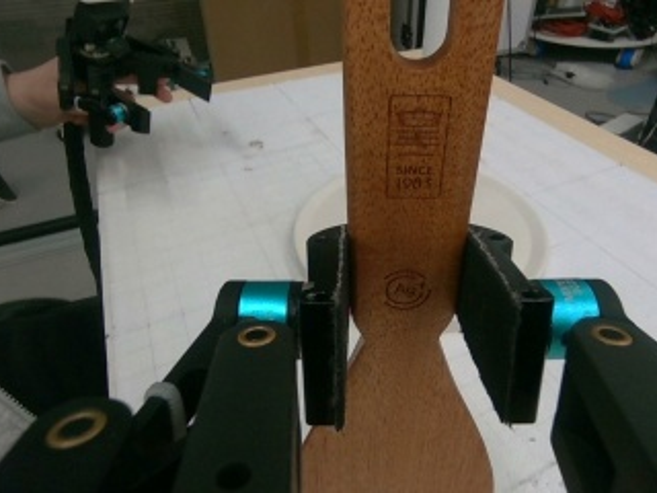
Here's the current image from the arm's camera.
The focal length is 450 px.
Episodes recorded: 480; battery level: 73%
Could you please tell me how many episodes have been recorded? 480 episodes
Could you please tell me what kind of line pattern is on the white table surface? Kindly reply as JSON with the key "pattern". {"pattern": "grid"}
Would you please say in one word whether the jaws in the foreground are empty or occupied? Occupied
Given pixel column 87, row 103 and the slotted handle at column 417, row 155, return the one closer to the camera. the slotted handle at column 417, row 155
Give the depth of the wooden spatula at column 413, row 206 relative to the camera. Roughly is fine. 92 millimeters
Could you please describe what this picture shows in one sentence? A black gripper with teal accents holds a wooden spatula above a white table with a round, pale plate on it, while a person's hand holds another black device in the background.
